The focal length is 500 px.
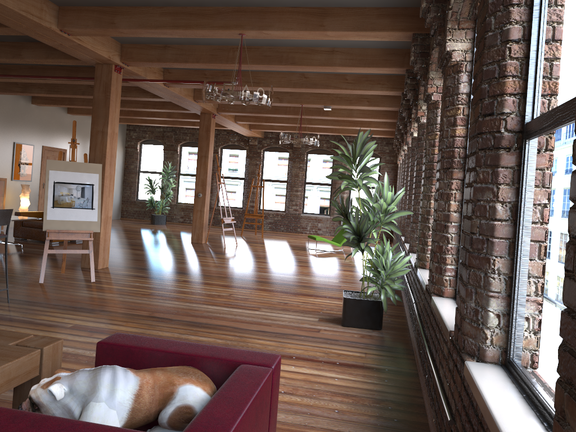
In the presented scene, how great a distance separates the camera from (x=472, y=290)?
7.42 ft

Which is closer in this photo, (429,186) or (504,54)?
(504,54)

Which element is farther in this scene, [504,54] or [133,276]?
[133,276]

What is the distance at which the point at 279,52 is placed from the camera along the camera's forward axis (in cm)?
697

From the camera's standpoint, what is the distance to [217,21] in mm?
5604

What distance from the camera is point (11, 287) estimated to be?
233 inches

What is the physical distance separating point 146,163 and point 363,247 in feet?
45.1

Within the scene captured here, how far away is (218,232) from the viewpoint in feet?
49.2

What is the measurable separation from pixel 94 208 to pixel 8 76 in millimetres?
3754

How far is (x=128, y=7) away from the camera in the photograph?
5811 millimetres

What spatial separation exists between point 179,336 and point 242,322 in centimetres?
79

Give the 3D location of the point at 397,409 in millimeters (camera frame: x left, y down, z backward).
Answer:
(-717, 1416, -3263)

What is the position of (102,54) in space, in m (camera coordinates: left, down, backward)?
(2.59, -1.93, -6.96)

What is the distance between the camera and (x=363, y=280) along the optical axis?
5.35 metres

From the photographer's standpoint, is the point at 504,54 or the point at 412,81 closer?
the point at 504,54

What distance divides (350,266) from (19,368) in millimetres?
7999

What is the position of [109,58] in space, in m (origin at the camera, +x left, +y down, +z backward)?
(2.55, -1.93, -7.15)

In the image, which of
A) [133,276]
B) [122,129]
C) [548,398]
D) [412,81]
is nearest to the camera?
[548,398]

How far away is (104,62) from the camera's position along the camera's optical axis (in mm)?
7390

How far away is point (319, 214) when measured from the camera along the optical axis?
53.4 ft

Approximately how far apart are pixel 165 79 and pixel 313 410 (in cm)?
703

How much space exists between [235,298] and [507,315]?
4430mm

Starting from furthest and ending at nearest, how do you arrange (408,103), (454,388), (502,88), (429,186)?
(408,103) > (429,186) > (454,388) > (502,88)
